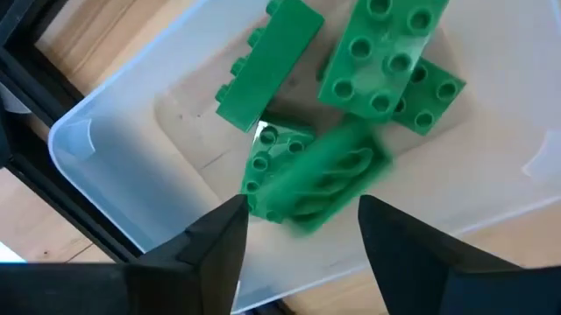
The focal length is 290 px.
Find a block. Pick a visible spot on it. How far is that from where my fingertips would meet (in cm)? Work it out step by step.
Where the fingertips would meet: at (308, 209), depth ≈ 11.0 cm
Block: at (392, 24), depth ≈ 10.5 cm
Ahead = object depth - fingertip depth = 10.5 - 11.0 = -0.5 cm
Right of the fingertips ≈ 3.1 cm
Down from the fingertips ≈ -6.9 cm
Total distance = sqrt(ahead^2 + right^2 + down^2) = sqrt((-0.5)^2 + 3.1^2 + (-6.9)^2) = 7.6 cm
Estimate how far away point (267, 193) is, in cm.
15.7
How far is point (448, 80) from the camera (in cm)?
12.2
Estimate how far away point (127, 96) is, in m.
0.159
